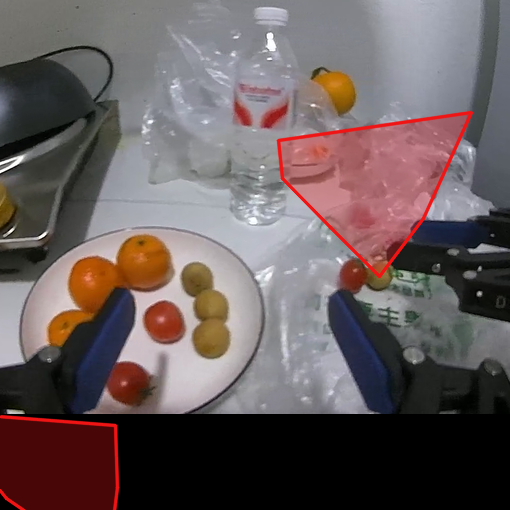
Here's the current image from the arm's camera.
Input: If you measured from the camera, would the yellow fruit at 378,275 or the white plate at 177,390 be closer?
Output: white plate
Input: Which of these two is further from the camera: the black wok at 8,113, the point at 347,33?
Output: point at 347,33
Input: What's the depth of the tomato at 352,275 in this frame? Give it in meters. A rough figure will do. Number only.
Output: 0.24
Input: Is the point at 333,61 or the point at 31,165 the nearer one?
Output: point at 31,165
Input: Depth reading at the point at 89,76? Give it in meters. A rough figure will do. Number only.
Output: 0.51
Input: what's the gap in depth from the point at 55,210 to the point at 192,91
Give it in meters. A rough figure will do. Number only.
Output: 0.13
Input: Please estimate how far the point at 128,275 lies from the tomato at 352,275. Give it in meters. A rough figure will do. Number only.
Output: 0.18
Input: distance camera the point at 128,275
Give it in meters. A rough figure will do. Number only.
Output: 0.21
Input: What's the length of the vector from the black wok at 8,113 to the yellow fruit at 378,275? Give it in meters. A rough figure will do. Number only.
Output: 0.45
